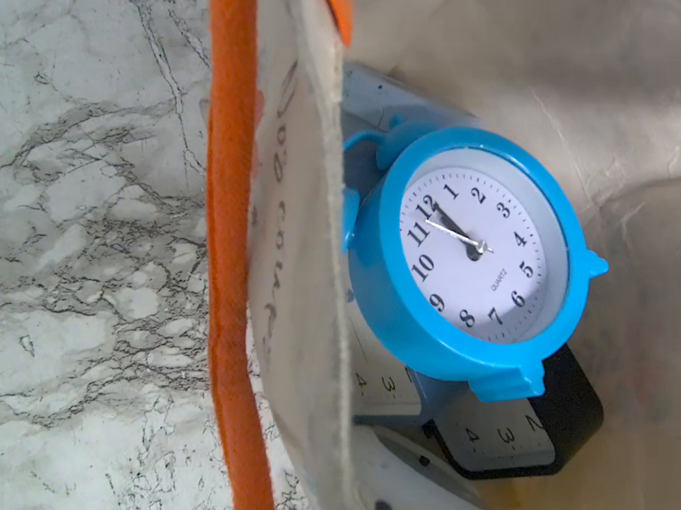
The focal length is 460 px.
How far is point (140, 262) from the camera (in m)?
0.34
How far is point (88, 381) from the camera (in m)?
0.32
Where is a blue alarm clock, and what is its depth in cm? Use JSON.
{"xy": [474, 265], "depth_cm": 15.9}
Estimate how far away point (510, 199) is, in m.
0.17
